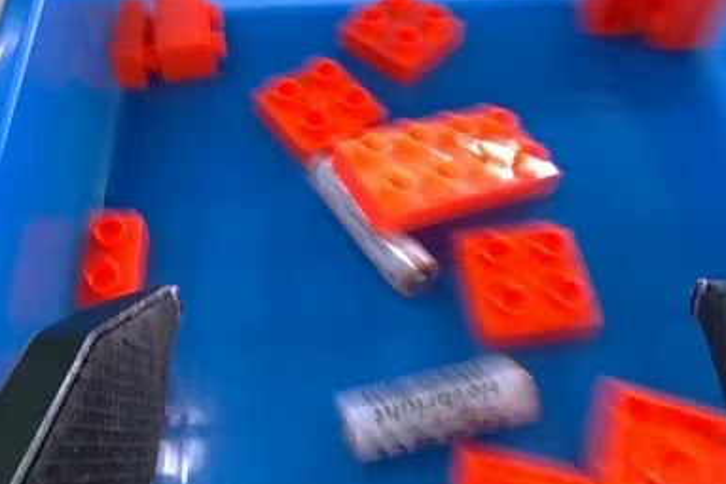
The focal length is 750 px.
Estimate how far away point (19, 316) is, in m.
0.173
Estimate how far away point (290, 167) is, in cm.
24.3
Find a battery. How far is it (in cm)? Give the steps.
Location: (480, 395)
Endpoints: (343, 430), (533, 382)
Size in pixels = √((533 − 343)² + (430 − 382)²) = 196 px
Physical size ≈ 4.9 cm
Distance = focal length × physical size / size in pixels = 750 × 4.9 / 196 = 18.8 cm
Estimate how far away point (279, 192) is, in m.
0.238
